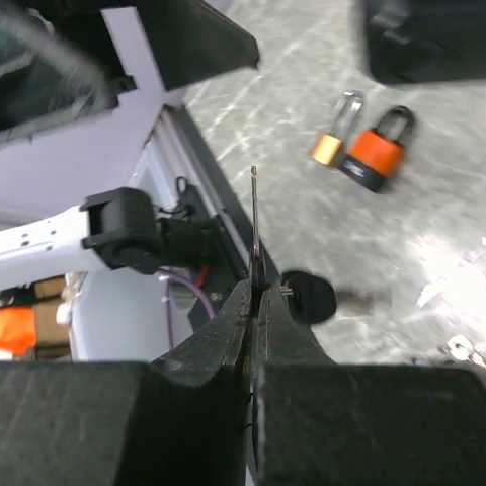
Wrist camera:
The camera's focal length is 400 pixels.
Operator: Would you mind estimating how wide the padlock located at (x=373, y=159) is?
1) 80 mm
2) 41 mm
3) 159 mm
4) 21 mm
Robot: 2
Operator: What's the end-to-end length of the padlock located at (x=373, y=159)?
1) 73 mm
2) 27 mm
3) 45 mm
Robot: 1
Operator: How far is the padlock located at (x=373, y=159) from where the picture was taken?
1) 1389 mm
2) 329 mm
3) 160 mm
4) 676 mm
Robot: 2
